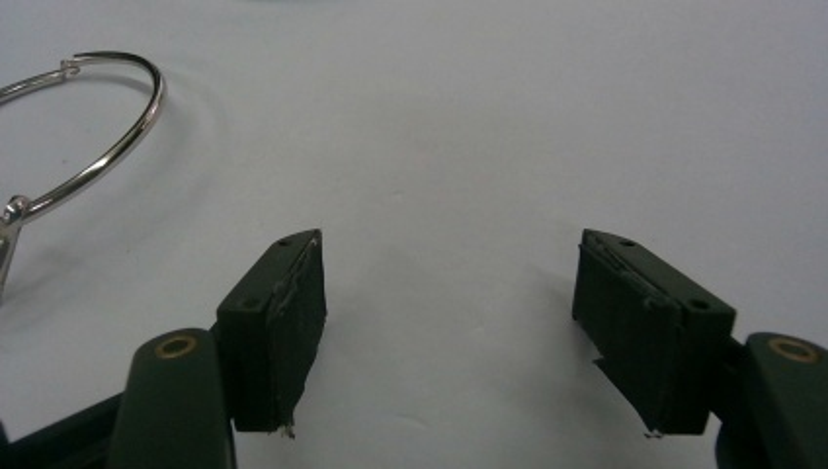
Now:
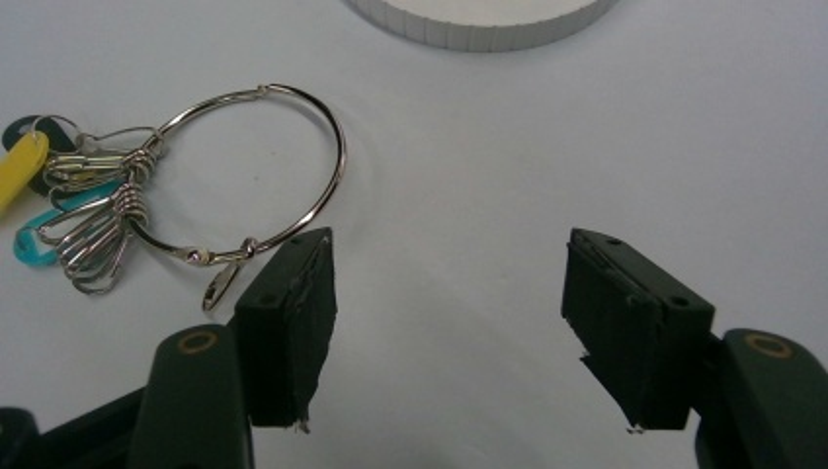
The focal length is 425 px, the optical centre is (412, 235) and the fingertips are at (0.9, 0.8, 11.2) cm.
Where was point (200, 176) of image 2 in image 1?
out of view
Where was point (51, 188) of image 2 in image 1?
out of view
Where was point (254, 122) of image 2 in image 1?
[62, 105]
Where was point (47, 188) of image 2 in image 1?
out of view
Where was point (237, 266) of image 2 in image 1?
[4, 240]
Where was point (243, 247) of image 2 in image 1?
[7, 210]
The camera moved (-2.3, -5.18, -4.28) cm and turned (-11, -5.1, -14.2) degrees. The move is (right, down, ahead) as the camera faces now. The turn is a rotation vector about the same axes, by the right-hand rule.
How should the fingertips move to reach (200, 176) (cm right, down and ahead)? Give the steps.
Match in image 1: out of view, so can't triangulate
Estimated depth ~ 18.0 cm
Right of the camera = (x - centre x) * depth / focal length = (200 - 412) * 18.0 / 425 = -9.0 cm
Down from the camera = (y - centre y) * depth / focal length = (176 - 235) * 18.0 / 425 = -2.5 cm
Offset = (right, down, depth) - fingertips = (-9.0, -2.5, 18.0) - (0.9, 0.8, 11.2) = (-9.9, -3.3, 6.8) cm
Would the fingertips close on that exact spot? no
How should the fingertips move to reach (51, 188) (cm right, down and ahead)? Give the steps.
Match in image 1: out of view, so can't triangulate
Estimated depth ~ 16.8 cm
Right of the camera = (x - centre x) * depth / focal length = (51 - 412) * 16.8 / 425 = -14.3 cm
Down from the camera = (y - centre y) * depth / focal length = (188 - 235) * 16.8 / 425 = -1.9 cm
Offset = (right, down, depth) - fingertips = (-14.3, -1.9, 16.8) - (0.9, 0.8, 11.2) = (-15.2, -2.7, 5.6) cm
Would the fingertips close on that exact spot? no
